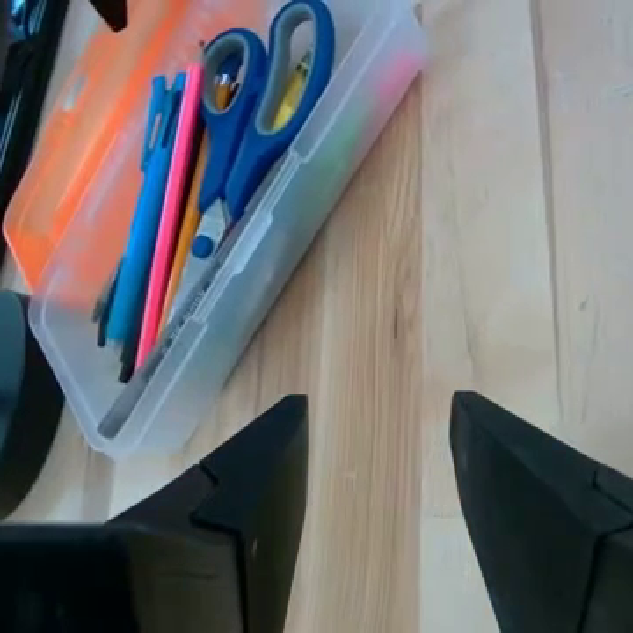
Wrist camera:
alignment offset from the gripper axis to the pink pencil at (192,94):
7.6 cm to the left, 6.6 cm up.
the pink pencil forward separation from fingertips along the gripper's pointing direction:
19.0 cm.
